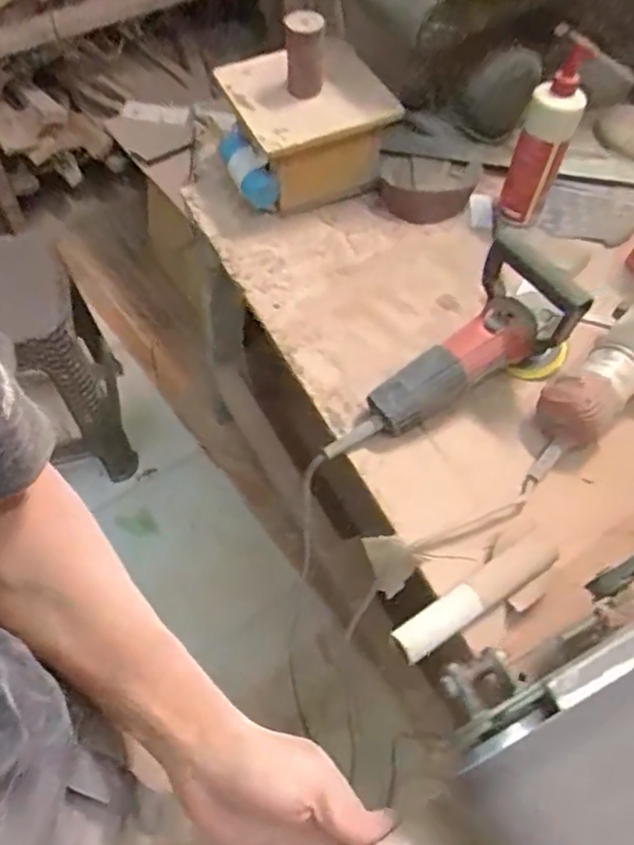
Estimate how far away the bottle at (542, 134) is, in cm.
86.7
